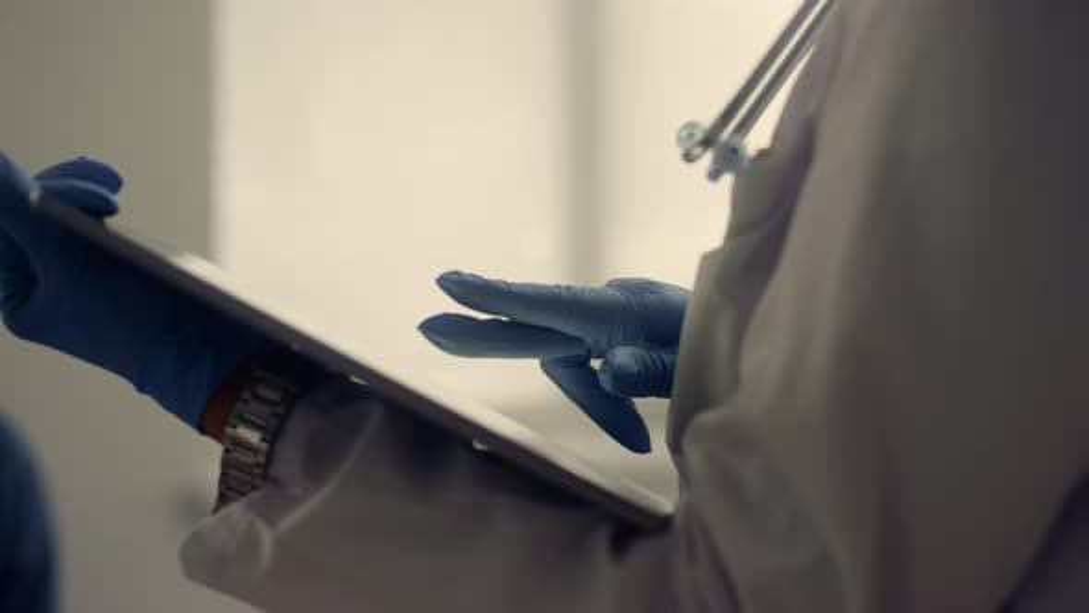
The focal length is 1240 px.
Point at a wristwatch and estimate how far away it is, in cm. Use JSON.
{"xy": [253, 434], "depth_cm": 42.1}
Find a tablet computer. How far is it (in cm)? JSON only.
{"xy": [366, 370], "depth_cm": 40.1}
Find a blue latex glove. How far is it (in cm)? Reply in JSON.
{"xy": [574, 340], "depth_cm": 59.6}
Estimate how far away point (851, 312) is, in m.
0.36
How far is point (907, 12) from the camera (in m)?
0.38
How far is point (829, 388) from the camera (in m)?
0.36
